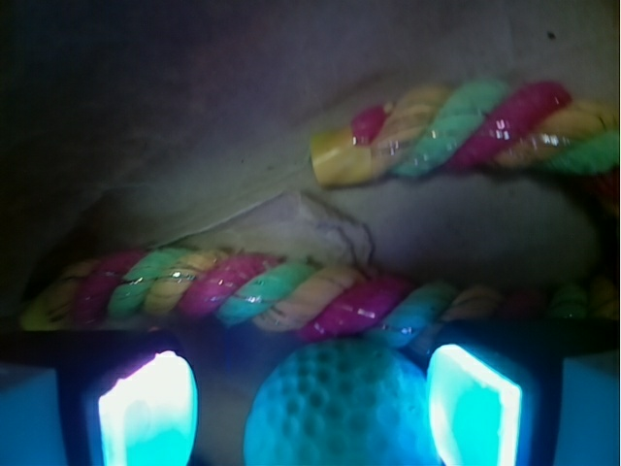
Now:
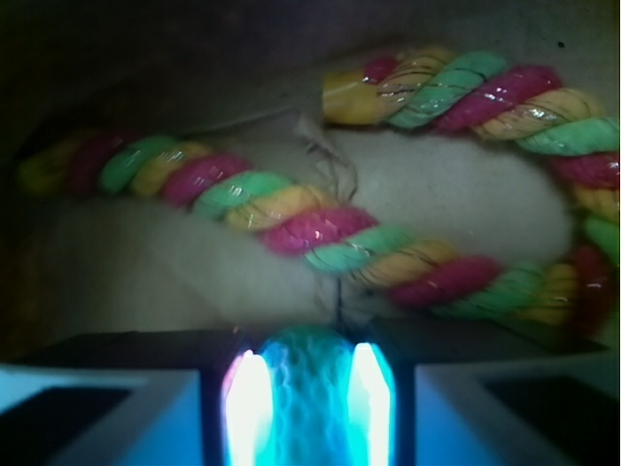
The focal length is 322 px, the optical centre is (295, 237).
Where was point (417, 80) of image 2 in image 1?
moved
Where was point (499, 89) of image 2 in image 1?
moved
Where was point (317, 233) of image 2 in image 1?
moved
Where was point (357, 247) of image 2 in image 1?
moved
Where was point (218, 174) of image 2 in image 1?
moved
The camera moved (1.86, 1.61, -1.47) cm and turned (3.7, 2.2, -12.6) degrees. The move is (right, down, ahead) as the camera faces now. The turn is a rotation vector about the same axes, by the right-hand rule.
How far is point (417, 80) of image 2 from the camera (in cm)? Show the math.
In image 1: it moved, so can't triangulate
Estimated depth ≈ 7.4 cm
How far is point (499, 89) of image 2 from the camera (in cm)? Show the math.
In image 1: it moved, so can't triangulate
Estimated depth ≈ 7.0 cm
